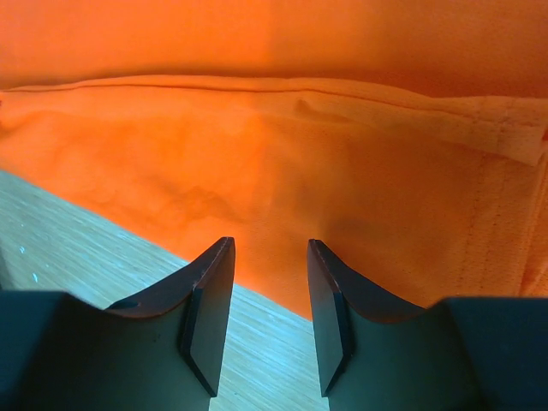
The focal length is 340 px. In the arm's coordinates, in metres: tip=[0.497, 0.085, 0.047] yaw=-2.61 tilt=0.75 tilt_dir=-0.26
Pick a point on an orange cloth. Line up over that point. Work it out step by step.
Orange cloth: at (421, 186)
Where the gripper would land: (298, 225)
Error right in the picture ≈ 0.055 m
Error up in the picture ≈ 0.032 m
Picture right, in the arm's axes = (cos(yaw), sin(yaw)) = (cos(-2.61), sin(-2.61)) = (-0.862, -0.507)
Picture up, in the arm's axes = (-sin(yaw), cos(yaw)) = (0.507, -0.862)
Move = error right · picture right + error up · picture up = 0.055 · (-0.862, -0.507) + 0.032 · (0.507, -0.862) = (-0.031, -0.055) m
Goal = tip + move = (0.497, 0.085) + (-0.031, -0.055) = (0.466, 0.030) m
Length of the move = √((-0.031)² + (-0.055)²) = 0.063 m
Already lined up (within 0.02 m)? 0.063 ≥ 0.02, so no
